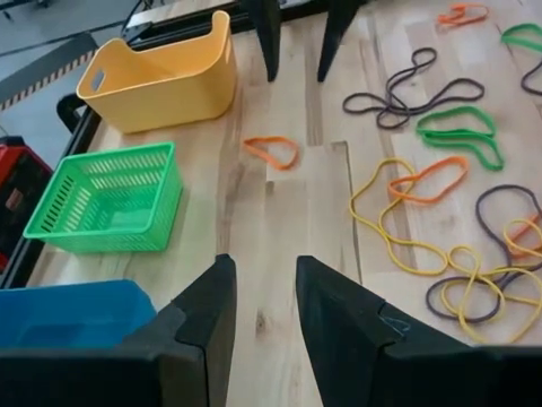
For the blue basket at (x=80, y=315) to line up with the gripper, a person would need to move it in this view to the right.
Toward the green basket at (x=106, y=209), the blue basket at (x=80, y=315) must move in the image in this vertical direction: up.
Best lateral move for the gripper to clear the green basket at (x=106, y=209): right.
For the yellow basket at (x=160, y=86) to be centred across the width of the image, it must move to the right.
